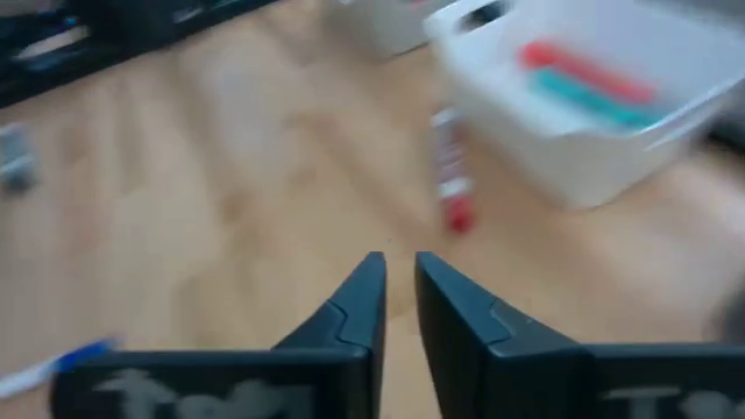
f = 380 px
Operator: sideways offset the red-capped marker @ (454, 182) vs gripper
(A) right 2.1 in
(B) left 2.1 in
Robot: (A)
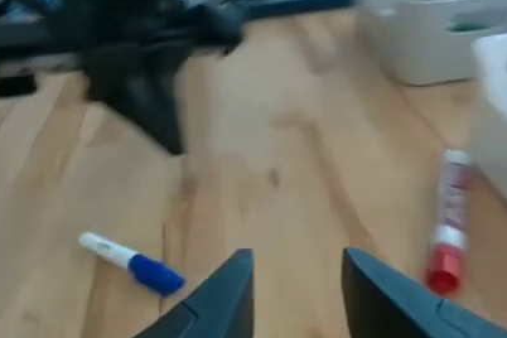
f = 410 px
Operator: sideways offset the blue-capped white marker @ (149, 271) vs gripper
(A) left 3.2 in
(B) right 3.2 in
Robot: (A)
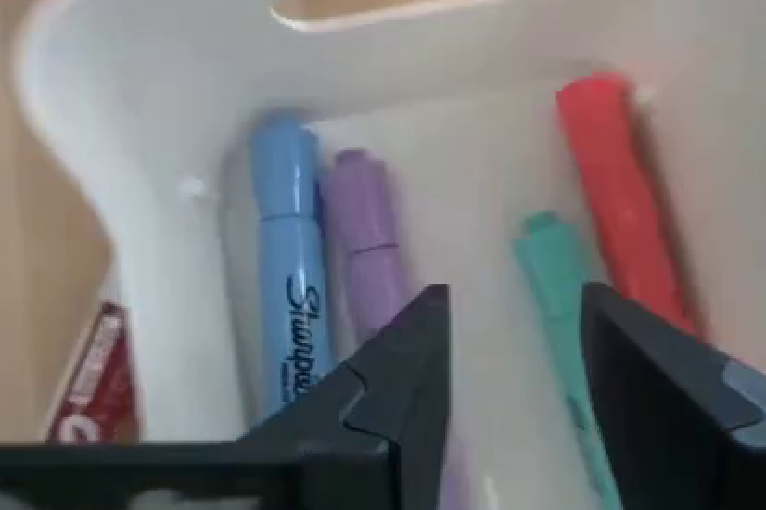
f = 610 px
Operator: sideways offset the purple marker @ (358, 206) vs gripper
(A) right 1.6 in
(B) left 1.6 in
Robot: (B)
